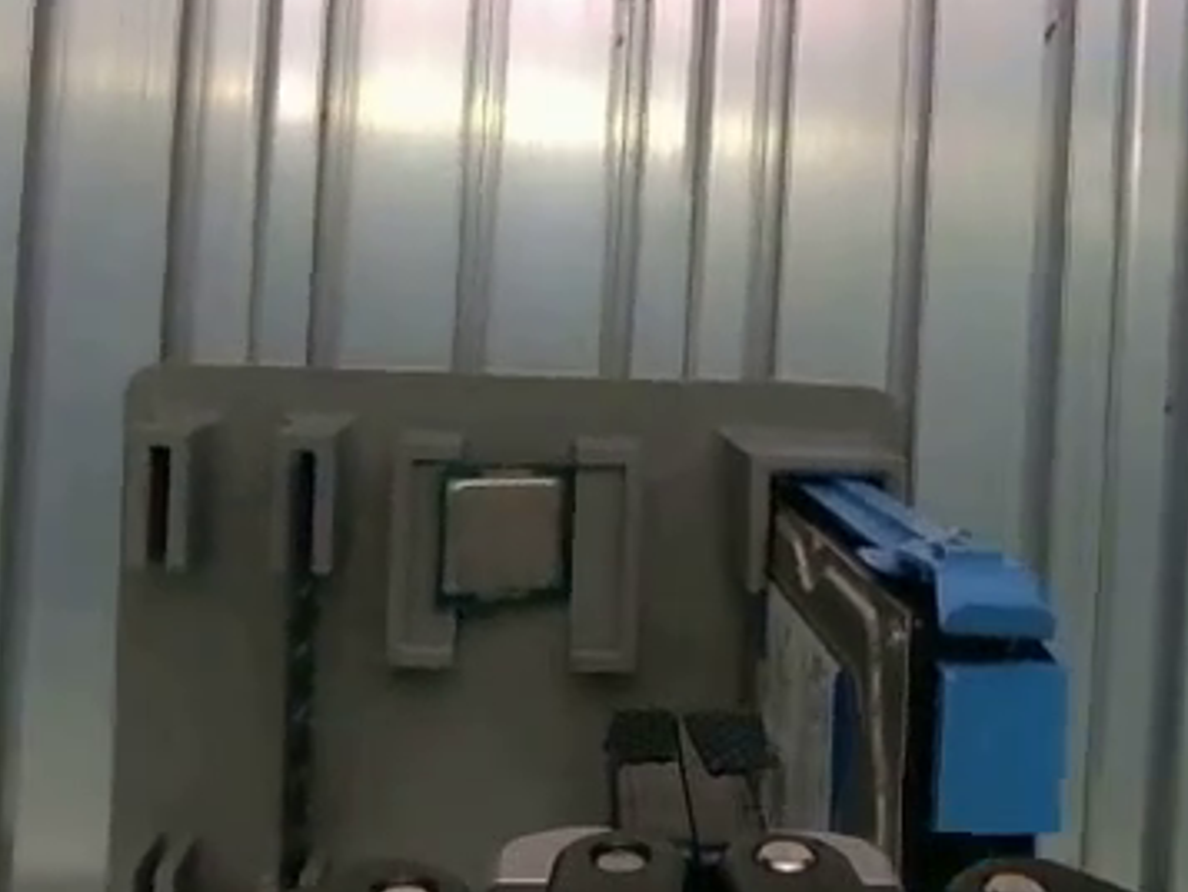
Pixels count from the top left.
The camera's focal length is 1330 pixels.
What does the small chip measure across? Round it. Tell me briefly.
3 cm or so.
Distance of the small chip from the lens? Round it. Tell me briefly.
The small chip sits about 34 cm away.
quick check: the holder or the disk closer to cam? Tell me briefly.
Closer: the disk
